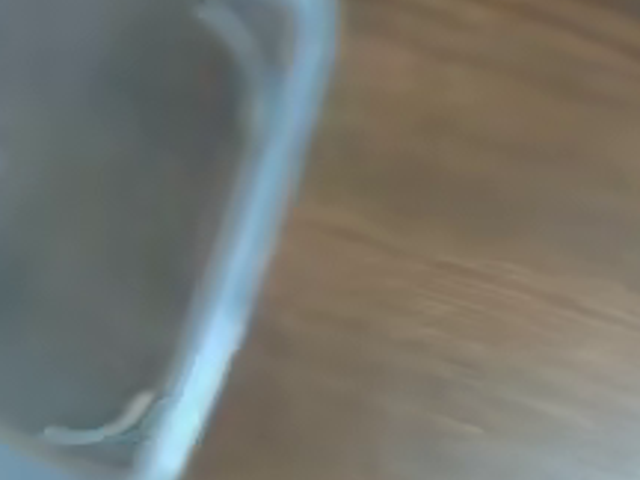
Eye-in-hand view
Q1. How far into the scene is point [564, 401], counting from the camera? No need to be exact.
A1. 29 centimeters.

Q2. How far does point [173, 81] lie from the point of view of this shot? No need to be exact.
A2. 29 centimeters.

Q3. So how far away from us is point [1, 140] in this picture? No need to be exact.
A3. 30 centimeters.

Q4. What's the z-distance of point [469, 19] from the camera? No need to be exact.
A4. 28 centimeters.

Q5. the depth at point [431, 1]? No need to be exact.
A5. 28 centimeters.

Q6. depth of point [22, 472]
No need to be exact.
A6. 32 centimeters.

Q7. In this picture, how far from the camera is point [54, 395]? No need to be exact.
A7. 31 centimeters.

